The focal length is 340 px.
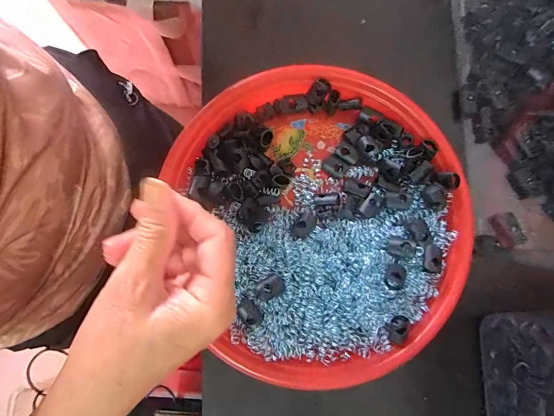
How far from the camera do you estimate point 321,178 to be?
0.908 feet

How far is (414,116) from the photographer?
0.271m

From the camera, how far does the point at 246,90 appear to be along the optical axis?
26.3 cm

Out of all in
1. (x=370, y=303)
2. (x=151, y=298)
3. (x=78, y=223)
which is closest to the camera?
(x=151, y=298)

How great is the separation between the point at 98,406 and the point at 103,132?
10.31 inches

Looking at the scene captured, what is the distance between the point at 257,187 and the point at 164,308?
12.1 cm

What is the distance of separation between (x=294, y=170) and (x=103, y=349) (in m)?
0.182

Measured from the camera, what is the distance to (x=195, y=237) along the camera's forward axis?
199mm

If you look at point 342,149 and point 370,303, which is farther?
point 342,149

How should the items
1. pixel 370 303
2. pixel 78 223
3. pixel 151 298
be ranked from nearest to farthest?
pixel 151 298, pixel 370 303, pixel 78 223

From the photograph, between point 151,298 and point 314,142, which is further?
point 314,142

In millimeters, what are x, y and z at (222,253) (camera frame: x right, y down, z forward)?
(-31, 26, 188)

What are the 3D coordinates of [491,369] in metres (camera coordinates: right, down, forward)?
(0.170, 0.128, 0.265)

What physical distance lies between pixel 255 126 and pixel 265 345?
171mm

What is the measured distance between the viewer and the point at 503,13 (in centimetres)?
30.3

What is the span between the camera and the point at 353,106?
11.07 inches

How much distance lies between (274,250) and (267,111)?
0.376 feet

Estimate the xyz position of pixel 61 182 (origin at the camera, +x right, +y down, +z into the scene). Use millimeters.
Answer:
(-186, -22, 289)

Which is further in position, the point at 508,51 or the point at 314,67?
the point at 508,51

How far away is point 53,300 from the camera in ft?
1.064

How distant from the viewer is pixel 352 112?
0.928ft

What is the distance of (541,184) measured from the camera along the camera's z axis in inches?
11.47

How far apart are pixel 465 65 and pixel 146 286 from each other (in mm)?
319
